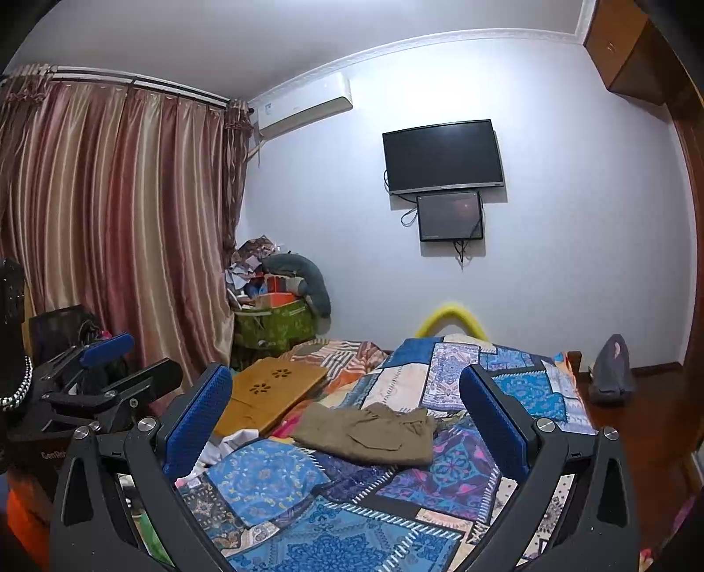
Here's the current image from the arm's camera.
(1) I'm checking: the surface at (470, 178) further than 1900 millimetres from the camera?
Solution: No
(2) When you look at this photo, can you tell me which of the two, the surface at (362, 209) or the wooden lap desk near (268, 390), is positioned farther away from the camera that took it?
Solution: The surface at (362, 209)
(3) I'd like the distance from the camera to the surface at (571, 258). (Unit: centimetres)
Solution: 121.5 centimetres
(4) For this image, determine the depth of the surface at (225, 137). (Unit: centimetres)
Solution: 192.2 centimetres
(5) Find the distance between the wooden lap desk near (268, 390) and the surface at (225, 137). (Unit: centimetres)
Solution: 211.0 centimetres
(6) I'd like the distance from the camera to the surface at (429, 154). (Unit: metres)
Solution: 1.456 metres
